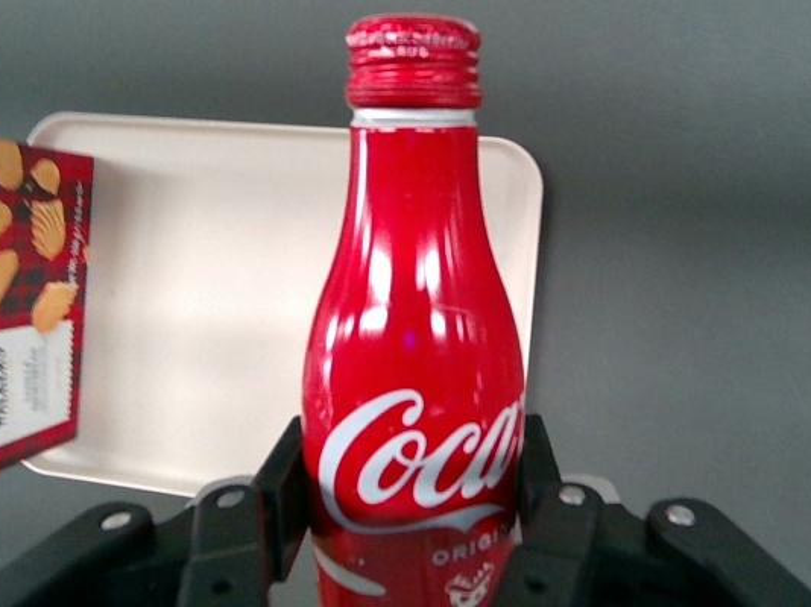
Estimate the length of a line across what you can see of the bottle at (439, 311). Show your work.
Physical size ≈ 3.9 cm
Edges: (316, 311), (511, 311)
Size in pixels = 511 − 316 = 195 px
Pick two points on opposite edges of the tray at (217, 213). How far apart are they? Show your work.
Physical size ≈ 27.1 cm
Edges: (177, 493), (189, 120)
Size in pixels = √((189 − 177)² + (493 − 120)²) = 373 px
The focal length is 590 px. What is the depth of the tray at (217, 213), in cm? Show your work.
Depth = focal length × physical size ÷ size in pixels = 590 × 27.1 ÷ 373 = 42.9 cm
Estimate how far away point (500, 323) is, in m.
0.117
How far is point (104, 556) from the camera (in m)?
0.093
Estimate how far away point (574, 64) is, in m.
0.391
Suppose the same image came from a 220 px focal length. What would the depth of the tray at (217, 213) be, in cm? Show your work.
Depth = focal length × physical size ÷ size in pixels = 220 × 27.1 ÷ 373 = 16.0 cm
